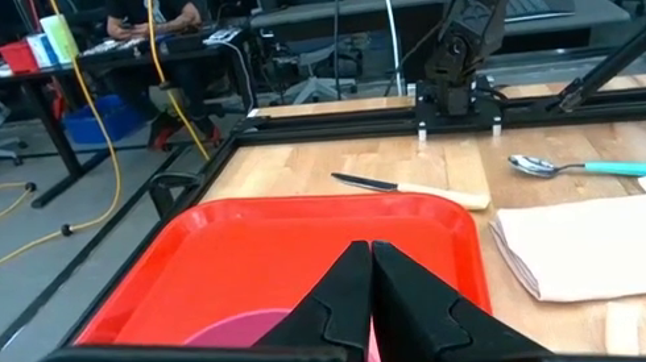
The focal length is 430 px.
| more remote of pixel 332,148 and pixel 464,41 | pixel 332,148 |
| more remote of pixel 592,98 and pixel 15,306 | pixel 15,306 |
| more remote of pixel 574,145 and pixel 580,263 | pixel 574,145 |
